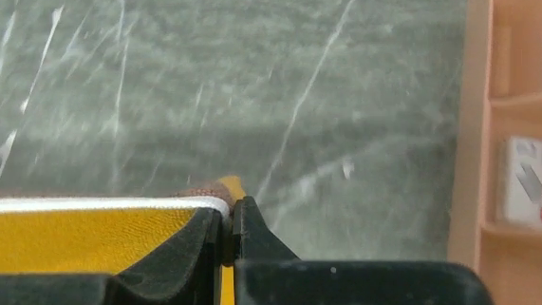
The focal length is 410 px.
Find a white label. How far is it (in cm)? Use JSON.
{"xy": [532, 176], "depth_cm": 24.4}
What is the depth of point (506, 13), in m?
0.289
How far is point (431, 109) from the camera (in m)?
0.304
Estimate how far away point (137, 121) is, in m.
0.318
